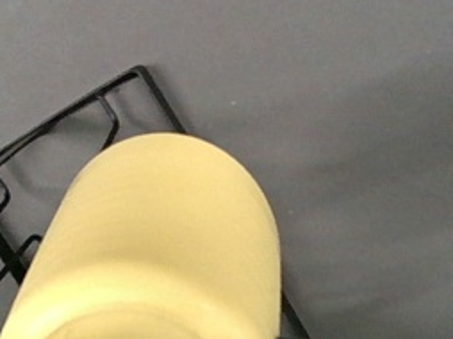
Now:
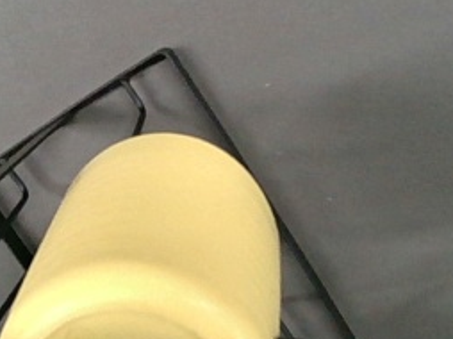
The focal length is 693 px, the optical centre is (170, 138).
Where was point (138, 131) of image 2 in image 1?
[112, 141]
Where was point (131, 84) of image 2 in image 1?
[106, 99]
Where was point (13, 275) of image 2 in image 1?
out of view
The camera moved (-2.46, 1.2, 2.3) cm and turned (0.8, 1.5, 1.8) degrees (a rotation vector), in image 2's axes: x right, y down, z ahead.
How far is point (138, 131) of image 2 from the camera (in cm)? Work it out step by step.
Same point in image 1: (112, 141)
Lens distortion: small
Corrected for the turn = (112, 141) rotated by (-0.8, -1.5, -1.8) degrees = (94, 153)
Disparity in x = 94 - 138 = -44 px
Pixels from centre = 94 - 170 = -76 px
Depth = (focal length * move right - pixels from centre * move ahead) / disparity = (693 * (-2.46) - (-76) * 2.3) / (-44) = (-1704.78 - (-174.8)) / (-44) = -1529.98 / (-44) = 34.8 cm
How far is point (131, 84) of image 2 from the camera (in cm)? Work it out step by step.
Same point in image 1: (106, 99)
Lens distortion: small
Corrected for the turn = (106, 99) rotated by (-0.8, -1.5, -1.8) degrees = (87, 111)
Disparity in x = 87 - 131 = -44 px
Pixels from centre = 87 - 170 = -83 px
Depth = (focal length * move right - pixels from centre * move ahead) / disparity = (693 * (-2.46) - (-83) * 2.3) / (-44) = (-1704.78 - (-190.9)) / (-44) = -1513.88 / (-44) = 34.4 cm
